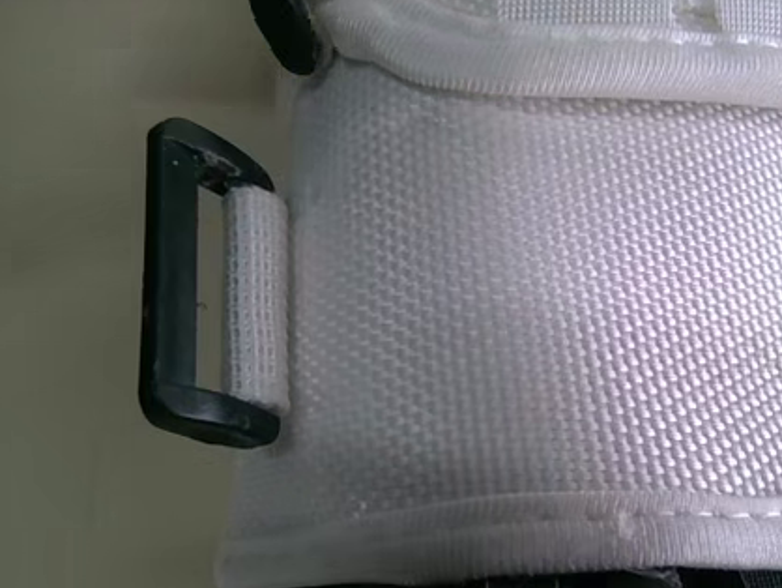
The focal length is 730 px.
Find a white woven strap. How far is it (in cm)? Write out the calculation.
Pixel: (255, 214)
Edge pixels: (257, 188), (257, 403)
Apparent span = 403 − 188 = 215 px
Actual span ≈ 2.3 cm
Depth = focal length × actual span / apparent span = 730 × 2.3 / 215 = 7.8 cm
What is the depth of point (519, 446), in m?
0.067
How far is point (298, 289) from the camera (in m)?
0.080
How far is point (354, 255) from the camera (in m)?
0.078
